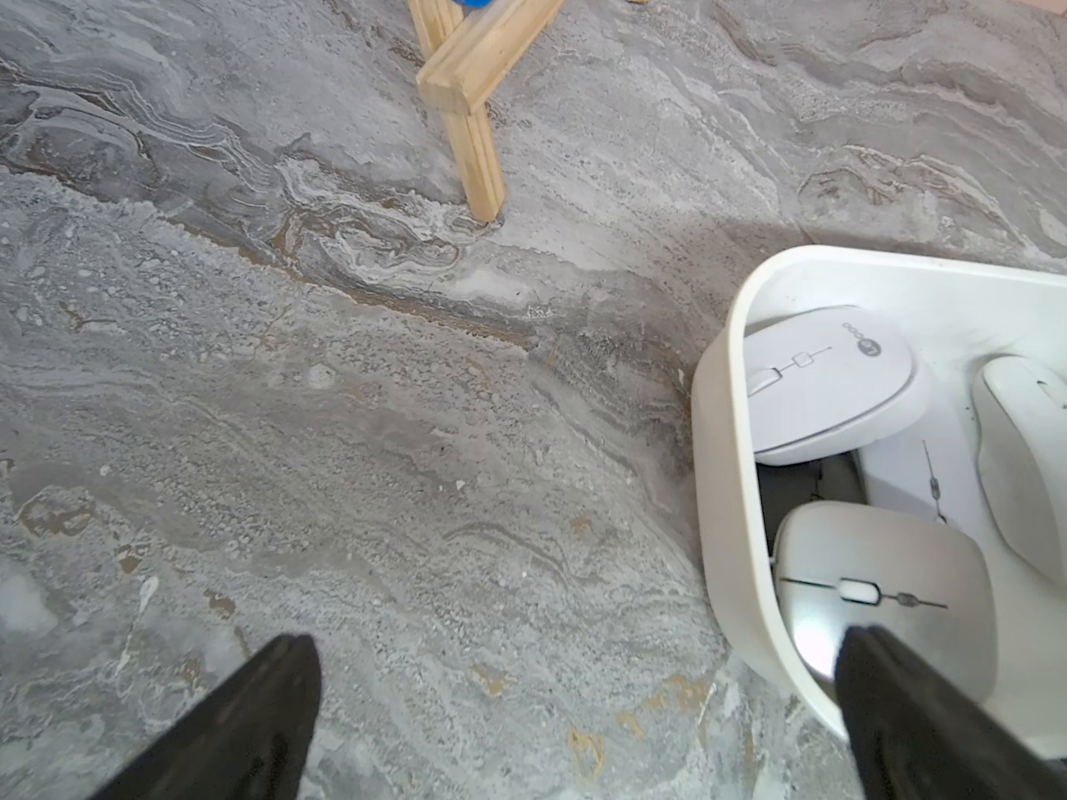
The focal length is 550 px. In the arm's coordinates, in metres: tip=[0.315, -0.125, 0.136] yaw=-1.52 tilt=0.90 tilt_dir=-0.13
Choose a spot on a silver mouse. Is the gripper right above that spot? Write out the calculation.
Silver mouse: at (868, 566)
Spot straight below the gripper: (504, 618)
Gap right in the image ≈ 0.115 m
Gap up in the image ≈ 0.016 m
Image right, in the arm's axes = (cos(yaw), sin(yaw)) = (cos(-1.52), sin(-1.52)) = (0.051, -0.999)
Image up, in the arm's axes = (-sin(yaw), cos(yaw)) = (0.999, 0.051)
Move = gap right × image right + gap up × image up = 0.115 × (0.051, -0.999) + 0.016 × (0.999, 0.051) = (0.022, -0.114) m
Target = tip + move = (0.315, -0.125) + (0.022, -0.114) = (0.337, -0.239) m
Length of the move = √(0.022² + (-0.114)²) = 0.116 m
Lined up (within 0.02 m)? 0.116 ≥ 0.02, so no
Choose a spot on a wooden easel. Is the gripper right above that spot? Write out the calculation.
Wooden easel: at (474, 44)
Spot straight below the gripper: (504, 618)
Gap right in the image ≈ -0.028 m
Gap up in the image ≈ 0.170 m
Image right, in the arm's axes = (cos(yaw), sin(yaw)) = (cos(-1.52), sin(-1.52)) = (0.051, -0.999)
Image up, in the arm's axes = (-sin(yaw), cos(yaw)) = (0.999, 0.051)
Move = gap right × image right + gap up × image up = -0.028 × (0.051, -0.999) + 0.170 × (0.999, 0.051) = (0.168, 0.037) m
Target = tip + move = (0.315, -0.125) + (0.168, 0.037) = (0.483, -0.088) m
Length of the move = √(0.168² + 0.037²) = 0.172 m
Lined up (within 0.02 m)? 0.172 ≥ 0.02, so no
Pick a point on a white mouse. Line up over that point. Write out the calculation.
White mouse: at (1060, 487)
Spot straight below the gripper: (504, 618)
Gap right in the image ≈ 0.241 m
Gap up in the image ≈ 0.049 m
Image right, in the arm's axes = (cos(yaw), sin(yaw)) = (cos(-1.52), sin(-1.52)) = (0.051, -0.999)
Image up, in the arm's axes = (-sin(yaw), cos(yaw)) = (0.999, 0.051)
Move = gap right × image right + gap up × image up = 0.241 × (0.051, -0.999) + 0.049 × (0.999, 0.051) = (0.061, -0.238) m
Target = tip + move = (0.315, -0.125) + (0.061, -0.238) = (0.376, -0.363) m
Length of the move = √(0.061² + (-0.238)²) = 0.246 m
Lined up already (within 0.02 m)? 0.246 ≥ 0.02, so no
